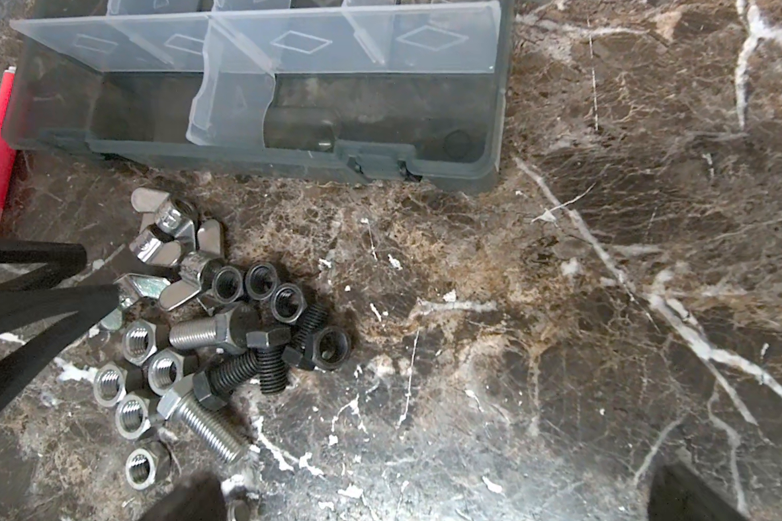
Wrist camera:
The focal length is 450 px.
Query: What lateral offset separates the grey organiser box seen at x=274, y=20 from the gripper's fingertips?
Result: For the grey organiser box seen at x=274, y=20: 7.9 cm to the left.
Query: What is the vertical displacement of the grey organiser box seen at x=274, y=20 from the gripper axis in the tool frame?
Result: Should be 7.8 cm up.
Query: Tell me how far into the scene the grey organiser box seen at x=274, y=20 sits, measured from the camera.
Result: That's 22.1 cm.
